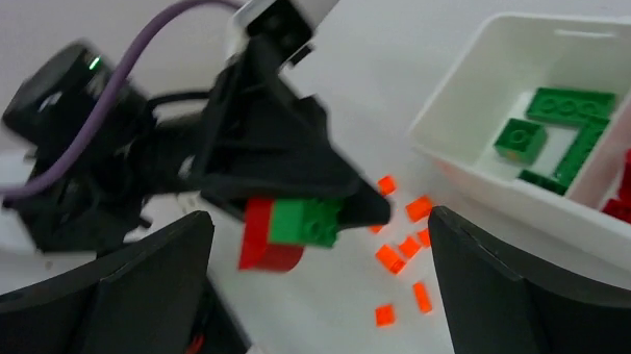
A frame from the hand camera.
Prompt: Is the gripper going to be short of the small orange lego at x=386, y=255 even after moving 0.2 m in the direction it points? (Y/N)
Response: N

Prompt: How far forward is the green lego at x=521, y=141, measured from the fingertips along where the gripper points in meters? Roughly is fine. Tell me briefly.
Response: 0.16 m forward.

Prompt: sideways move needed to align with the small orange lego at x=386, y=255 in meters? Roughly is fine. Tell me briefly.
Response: 0.05 m right.

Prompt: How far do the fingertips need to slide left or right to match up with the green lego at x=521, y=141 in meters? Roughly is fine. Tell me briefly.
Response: It comes to 0.16 m right.

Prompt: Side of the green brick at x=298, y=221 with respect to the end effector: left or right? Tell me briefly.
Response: Left, no doubt.

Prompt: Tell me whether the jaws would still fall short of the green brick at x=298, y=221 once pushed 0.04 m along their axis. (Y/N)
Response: N

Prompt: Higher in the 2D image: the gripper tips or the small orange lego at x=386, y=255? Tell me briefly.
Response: In the 2D image, the gripper tips appear higher than the small orange lego at x=386, y=255.

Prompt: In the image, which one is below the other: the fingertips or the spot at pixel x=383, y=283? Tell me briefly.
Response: In the image, the spot at pixel x=383, y=283 is below the fingertips.

